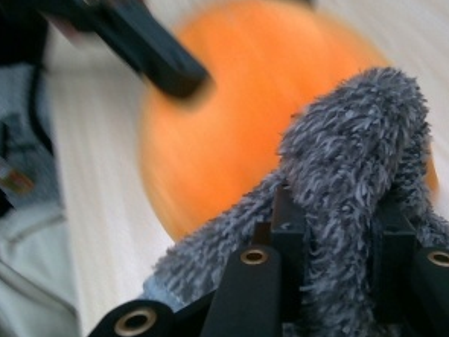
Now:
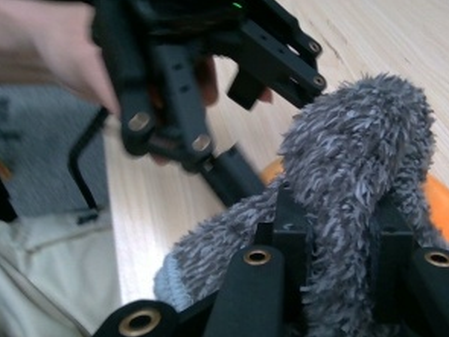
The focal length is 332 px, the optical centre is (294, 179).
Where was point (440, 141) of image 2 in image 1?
[440, 36]
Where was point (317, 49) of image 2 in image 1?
moved
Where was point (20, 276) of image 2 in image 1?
[3, 267]
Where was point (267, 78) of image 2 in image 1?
moved
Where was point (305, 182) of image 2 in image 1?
moved
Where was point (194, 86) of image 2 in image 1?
moved
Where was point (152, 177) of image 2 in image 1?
[105, 133]
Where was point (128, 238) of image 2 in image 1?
[80, 201]
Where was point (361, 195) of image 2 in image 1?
moved
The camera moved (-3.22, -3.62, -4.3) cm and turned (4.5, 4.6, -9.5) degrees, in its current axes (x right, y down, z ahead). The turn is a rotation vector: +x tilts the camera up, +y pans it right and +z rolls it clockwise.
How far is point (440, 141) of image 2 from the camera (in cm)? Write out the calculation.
Same point in image 1: (440, 36)
Lens distortion: small
With the camera's turn undone = (440, 36) rotated by (-4.5, -4.6, 9.5) degrees = (424, 92)
Parallax in y = 92 − 141 = -49 px
Pixels from centre = 92 − 179 = -87 px
Depth = (focal length × move down − pixels from centre × move ahead) / parallax = (332 × (-3.62) − (-87) × (-4.3)) / (-49) = (-1201.84 − 374.1) / (-49) = -1575.94 / (-49) = 32.2 cm
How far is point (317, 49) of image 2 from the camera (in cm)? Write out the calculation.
Same point in image 1: it moved, so can't triangulate
Estimated depth ≈ 17.8 cm
